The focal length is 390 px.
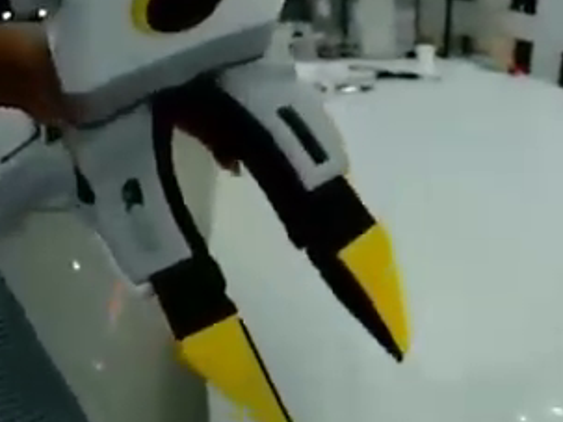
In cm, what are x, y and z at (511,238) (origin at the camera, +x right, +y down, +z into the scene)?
(19.1, 1.8, 28.8)

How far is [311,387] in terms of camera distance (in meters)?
0.20

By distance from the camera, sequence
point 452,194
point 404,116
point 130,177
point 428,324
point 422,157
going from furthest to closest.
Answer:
point 404,116, point 422,157, point 452,194, point 428,324, point 130,177

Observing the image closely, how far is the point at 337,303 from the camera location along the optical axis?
254mm

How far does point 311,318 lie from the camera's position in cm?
24.5

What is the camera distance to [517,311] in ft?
0.73

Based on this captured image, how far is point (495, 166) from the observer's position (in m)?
0.41

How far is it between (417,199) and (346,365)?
0.20 m

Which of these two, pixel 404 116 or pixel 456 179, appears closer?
pixel 456 179

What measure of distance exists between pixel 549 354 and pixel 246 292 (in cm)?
20.9

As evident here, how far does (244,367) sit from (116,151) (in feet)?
0.29

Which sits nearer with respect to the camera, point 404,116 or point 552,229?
point 552,229

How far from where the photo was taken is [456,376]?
0.19 m

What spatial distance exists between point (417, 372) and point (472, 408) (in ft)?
0.13

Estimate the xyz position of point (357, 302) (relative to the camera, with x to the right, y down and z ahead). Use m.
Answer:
(0.030, 0.036, 0.149)

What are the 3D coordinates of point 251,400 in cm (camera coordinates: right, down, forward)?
(-1.3, 6.9, 13.5)

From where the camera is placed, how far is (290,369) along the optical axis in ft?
0.70

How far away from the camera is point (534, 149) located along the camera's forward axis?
44.9cm

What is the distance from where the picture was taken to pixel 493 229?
11.91 inches

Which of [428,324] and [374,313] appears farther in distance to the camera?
[428,324]

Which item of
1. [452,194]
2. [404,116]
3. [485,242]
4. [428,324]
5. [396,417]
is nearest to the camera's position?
[396,417]

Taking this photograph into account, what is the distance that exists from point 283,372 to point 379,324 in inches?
3.51

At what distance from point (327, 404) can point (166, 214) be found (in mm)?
131
